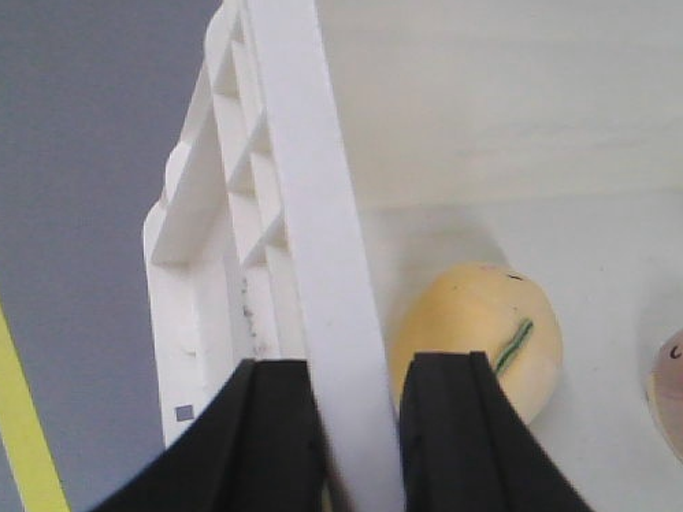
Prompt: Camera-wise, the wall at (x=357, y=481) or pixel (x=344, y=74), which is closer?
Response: the wall at (x=357, y=481)

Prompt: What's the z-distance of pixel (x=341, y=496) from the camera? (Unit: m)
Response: 0.101 meters

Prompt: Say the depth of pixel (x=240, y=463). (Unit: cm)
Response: 8.5 centimeters

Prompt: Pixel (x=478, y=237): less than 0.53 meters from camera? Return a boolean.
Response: true

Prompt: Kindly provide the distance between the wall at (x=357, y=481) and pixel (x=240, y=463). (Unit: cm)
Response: 2.3 centimeters

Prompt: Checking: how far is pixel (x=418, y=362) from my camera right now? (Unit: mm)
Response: 102 millimeters

